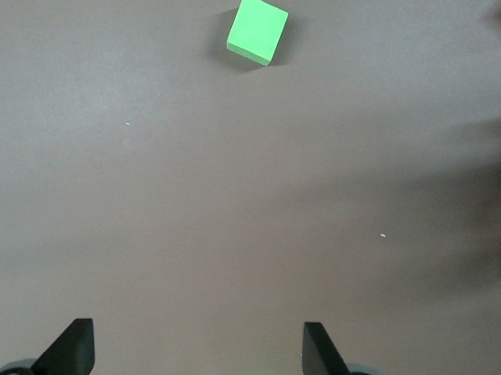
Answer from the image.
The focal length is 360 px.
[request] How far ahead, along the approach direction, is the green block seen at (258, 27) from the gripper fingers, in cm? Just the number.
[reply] 29.7
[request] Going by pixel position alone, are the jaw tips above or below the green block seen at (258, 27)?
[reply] below
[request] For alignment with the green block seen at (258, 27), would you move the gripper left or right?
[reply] right
